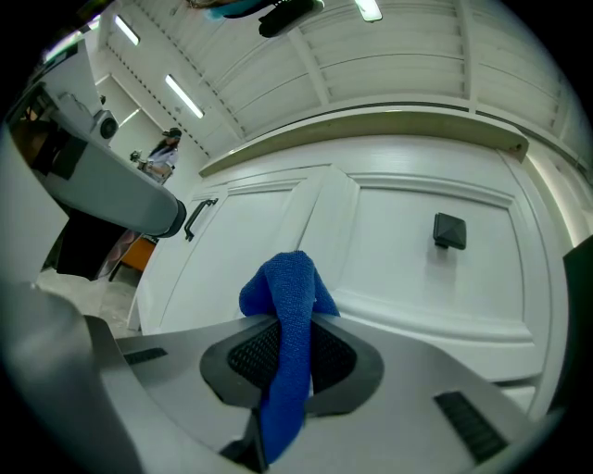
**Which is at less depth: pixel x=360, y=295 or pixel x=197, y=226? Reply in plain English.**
Of pixel x=360, y=295 and pixel x=197, y=226, the camera is closer to pixel x=360, y=295.

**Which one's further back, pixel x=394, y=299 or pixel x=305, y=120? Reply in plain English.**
Looking at pixel x=394, y=299 and pixel x=305, y=120, the one further back is pixel x=305, y=120.

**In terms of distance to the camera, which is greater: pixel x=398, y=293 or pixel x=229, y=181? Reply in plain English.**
Seen from the camera, of pixel x=398, y=293 and pixel x=229, y=181 the further one is pixel x=229, y=181.

